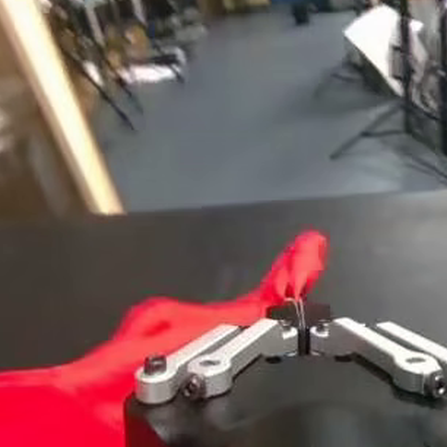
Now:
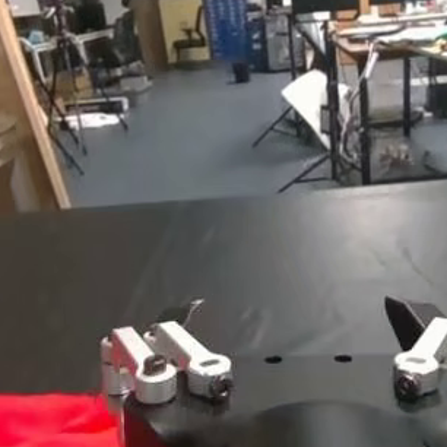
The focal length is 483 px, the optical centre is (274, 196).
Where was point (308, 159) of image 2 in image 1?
[377, 109]
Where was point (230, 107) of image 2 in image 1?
[289, 53]
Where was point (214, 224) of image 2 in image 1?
[232, 262]
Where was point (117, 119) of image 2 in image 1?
[172, 72]
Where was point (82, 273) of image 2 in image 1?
[9, 362]
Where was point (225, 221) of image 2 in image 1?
[252, 256]
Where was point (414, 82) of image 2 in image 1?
out of view
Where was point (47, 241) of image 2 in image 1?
out of view
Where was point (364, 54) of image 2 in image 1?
out of view
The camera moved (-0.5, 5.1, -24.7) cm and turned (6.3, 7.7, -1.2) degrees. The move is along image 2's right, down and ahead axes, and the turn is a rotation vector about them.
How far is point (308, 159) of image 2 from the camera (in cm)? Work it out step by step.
Same point in image 1: (377, 109)
Lens distortion: small
With the camera's turn undone = (377, 109) rotated by (-6.3, -7.7, 1.2) degrees = (311, 166)
Disparity in y = 166 − 159 = 7 px, too small to triangulate
Estimated depth ≈ 308.9 cm
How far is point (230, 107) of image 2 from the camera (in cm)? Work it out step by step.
Same point in image 1: (289, 53)
Lens distortion: small
With the camera's turn undone = (289, 53) rotated by (-6.3, -7.7, 1.2) degrees = (227, 108)
Disparity in x = 227 − 230 = -3 px, too small to triangulate
Estimated depth ≈ 462.4 cm
